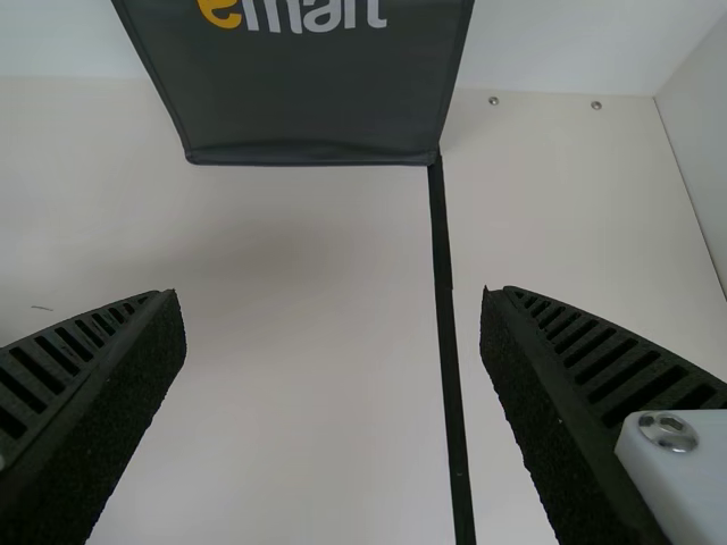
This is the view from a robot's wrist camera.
closer to camera (the spot at pixel <49, 77> vs the spot at pixel <679, 296>)	The spot at pixel <679, 296>
farther target (the spot at pixel <201, 365>, the spot at pixel <21, 87>)	The spot at pixel <21, 87>
estimated depth of the spot at pixel <450, 394>	42.8 cm
the spot at pixel <623, 168> camera range	55.6 cm
